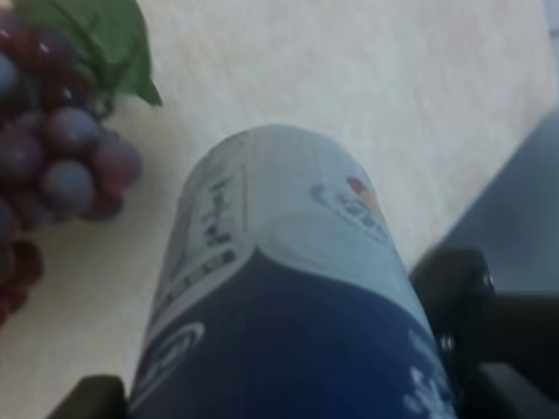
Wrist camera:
> Is pixel (x=510, y=183) farther from the camera than pixel (x=196, y=300), or is it the other way around? Answer in a sentence.
Between pixel (x=510, y=183) and pixel (x=196, y=300), the one lying at greater depth is pixel (x=510, y=183).
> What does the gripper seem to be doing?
Grasping or holding a container
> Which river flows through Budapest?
The Danube
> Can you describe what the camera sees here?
A blurry cylindrical container, pale on its upper part and dark blue below, fills the middle of the view. It is over a light, cream-coloured surface with a bunch of dark purple-red grapes and a green leaf at the upper left. Dark parts, probably of the gripper, show along the bottom and right.
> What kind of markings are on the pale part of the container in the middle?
It has blurred printed lettering and a small logo with a touch of orange.
